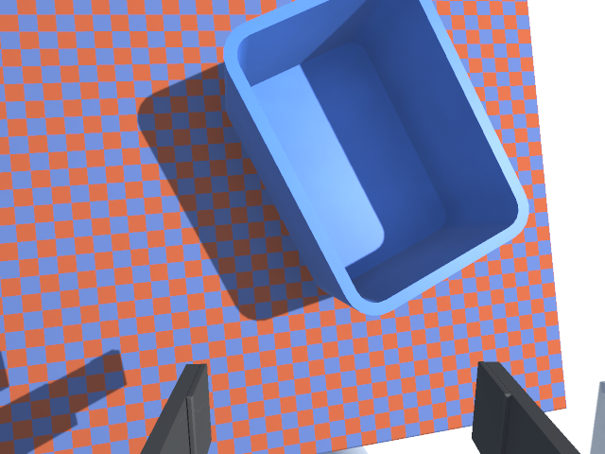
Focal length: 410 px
**Question:** whats closer to the camera pixel [559, 284] or the bin at [371, 146]
**Answer:** bin at [371, 146]

**Question:** whats closer to the camera pixel [580, 280] or pixel [426, 14]
**Answer:** pixel [426, 14]

**Question:** What depth does the camera see pixel [320, 153] at? (in metres) Round it. Digits only.
**Answer:** 0.30

**Question:** Estimate how far from the lens pixel [152, 365] is. (in metres) Round it. Digits only.
**Answer:** 0.28

**Question:** Please report the distance between the lens and pixel [399, 367]. (in metres) Round it. Digits only.
**Answer:** 0.31

